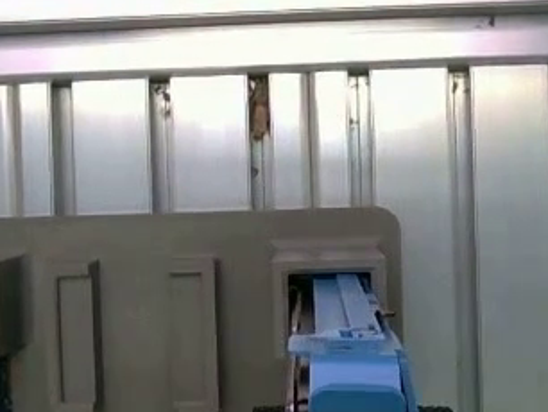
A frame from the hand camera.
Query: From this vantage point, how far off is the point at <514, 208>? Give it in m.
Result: Roughly 0.281 m.
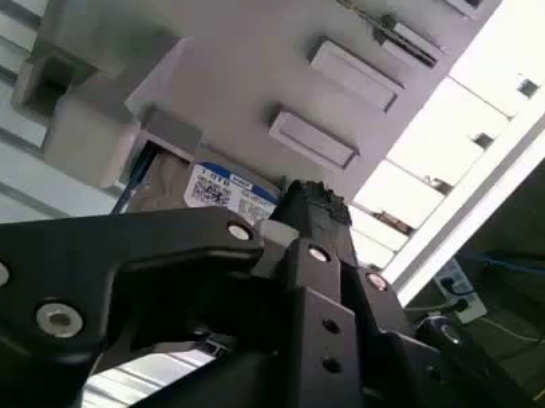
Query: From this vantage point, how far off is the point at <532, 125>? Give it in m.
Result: Roughly 0.341 m.
